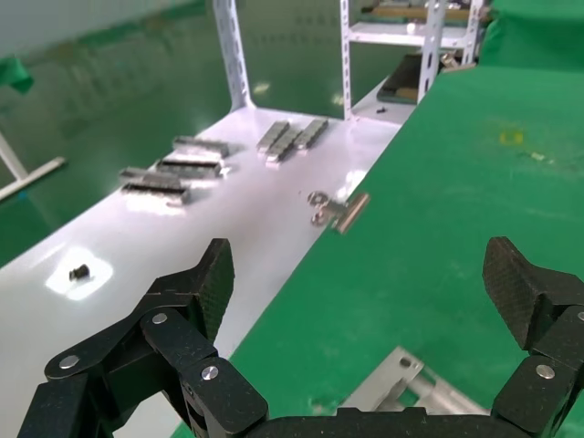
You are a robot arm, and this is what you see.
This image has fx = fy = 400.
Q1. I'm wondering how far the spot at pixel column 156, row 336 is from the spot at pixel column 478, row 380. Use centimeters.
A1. About 26.6 centimeters, straight-line.

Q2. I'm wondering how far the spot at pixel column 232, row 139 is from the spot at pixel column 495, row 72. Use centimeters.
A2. About 54.2 centimeters, straight-line.

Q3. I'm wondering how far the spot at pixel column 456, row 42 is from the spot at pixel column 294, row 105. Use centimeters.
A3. About 140.1 centimeters, straight-line.

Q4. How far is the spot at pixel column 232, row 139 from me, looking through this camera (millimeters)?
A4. About 867 millimeters.

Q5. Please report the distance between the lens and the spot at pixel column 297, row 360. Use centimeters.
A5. It's about 31.9 centimeters away.

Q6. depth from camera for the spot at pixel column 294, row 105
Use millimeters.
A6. Approximately 2530 millimeters.

